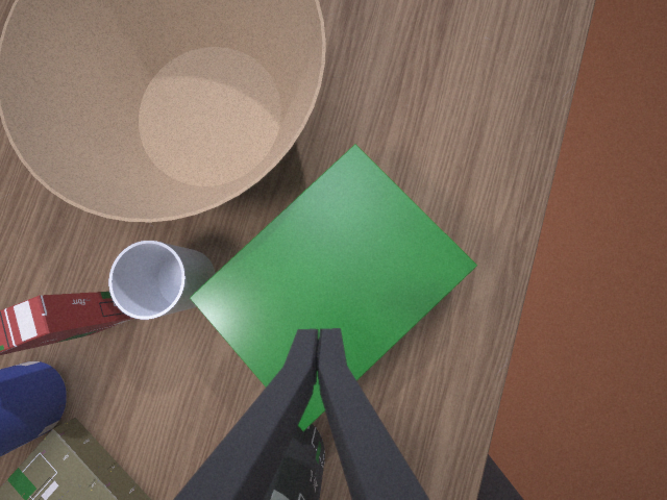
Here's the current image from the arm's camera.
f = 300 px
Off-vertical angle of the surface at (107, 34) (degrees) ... 32
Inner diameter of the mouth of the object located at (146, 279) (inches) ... 2
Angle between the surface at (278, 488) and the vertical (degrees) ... 0
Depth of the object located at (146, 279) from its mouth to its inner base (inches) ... 2
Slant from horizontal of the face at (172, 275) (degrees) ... 0
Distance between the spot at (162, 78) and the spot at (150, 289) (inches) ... 8
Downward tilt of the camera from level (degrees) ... 84
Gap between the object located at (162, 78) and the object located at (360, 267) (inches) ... 1
